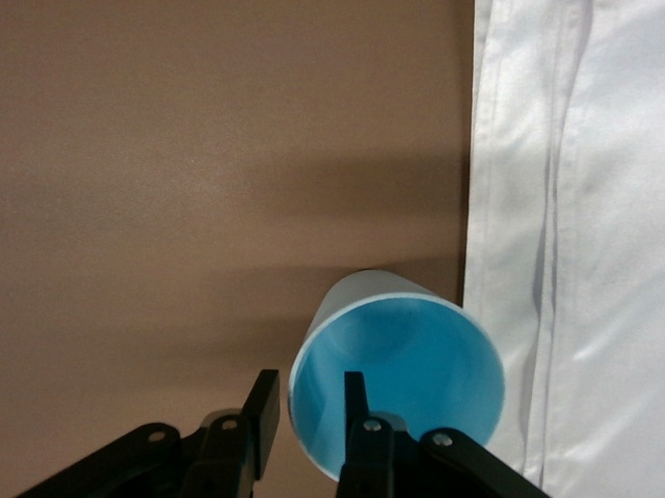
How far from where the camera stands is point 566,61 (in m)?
0.196

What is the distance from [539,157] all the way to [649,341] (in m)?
0.124

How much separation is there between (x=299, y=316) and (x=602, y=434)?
19.0 centimetres

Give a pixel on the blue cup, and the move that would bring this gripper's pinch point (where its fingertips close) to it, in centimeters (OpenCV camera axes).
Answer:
(400, 389), offset (4.2, 0.4, 3.0)

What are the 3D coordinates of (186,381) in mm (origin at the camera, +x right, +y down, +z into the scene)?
(-83, 71, 222)

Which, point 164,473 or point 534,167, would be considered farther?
point 534,167

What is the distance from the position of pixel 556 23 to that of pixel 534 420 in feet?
0.694

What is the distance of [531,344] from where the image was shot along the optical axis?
0.223 m

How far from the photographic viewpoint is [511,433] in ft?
0.761

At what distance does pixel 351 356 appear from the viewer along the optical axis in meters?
0.220

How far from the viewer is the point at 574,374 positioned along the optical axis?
226mm

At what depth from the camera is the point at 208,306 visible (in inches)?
8.47

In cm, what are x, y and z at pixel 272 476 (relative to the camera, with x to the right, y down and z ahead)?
(-3.7, 13.1, 23.4)

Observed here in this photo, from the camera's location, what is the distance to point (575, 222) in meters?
0.211

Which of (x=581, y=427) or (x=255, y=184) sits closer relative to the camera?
(x=255, y=184)

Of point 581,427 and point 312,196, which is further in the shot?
point 581,427

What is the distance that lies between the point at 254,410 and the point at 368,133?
0.459ft

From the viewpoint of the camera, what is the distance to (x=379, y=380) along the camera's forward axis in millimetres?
206
